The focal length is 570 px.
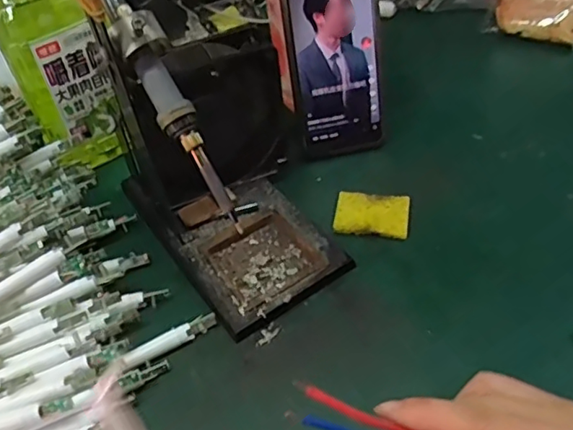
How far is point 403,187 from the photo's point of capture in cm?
47.4

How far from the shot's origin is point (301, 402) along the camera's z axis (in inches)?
14.17

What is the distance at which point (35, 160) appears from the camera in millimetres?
479

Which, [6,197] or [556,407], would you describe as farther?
[6,197]

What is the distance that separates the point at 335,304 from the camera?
1.321ft

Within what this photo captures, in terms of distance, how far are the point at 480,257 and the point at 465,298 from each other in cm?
4.2

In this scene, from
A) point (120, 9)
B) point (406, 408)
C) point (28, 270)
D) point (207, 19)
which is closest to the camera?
point (406, 408)

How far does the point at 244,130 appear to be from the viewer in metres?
0.460

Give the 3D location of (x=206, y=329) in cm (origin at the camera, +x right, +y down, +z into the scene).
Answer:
(-5.5, 7.8, 39.2)

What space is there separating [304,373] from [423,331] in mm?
83

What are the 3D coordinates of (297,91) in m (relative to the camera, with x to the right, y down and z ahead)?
(0.009, -0.104, 0.478)

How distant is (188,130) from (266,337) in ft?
0.487

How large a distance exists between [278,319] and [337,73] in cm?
21.2

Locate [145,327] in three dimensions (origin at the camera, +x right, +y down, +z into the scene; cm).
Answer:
(-9.8, 7.8, 39.8)

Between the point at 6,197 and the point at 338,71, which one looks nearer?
the point at 6,197

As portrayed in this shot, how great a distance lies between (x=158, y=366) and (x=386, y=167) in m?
0.249

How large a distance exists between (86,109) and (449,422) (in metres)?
0.382

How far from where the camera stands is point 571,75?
578 millimetres

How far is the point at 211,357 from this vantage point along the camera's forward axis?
0.383 meters

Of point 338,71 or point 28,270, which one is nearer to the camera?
point 28,270

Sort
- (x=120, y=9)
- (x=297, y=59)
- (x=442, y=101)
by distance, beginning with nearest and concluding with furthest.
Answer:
(x=120, y=9) < (x=297, y=59) < (x=442, y=101)

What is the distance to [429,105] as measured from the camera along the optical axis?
54.6 cm

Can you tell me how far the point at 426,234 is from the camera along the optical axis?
44.1 centimetres
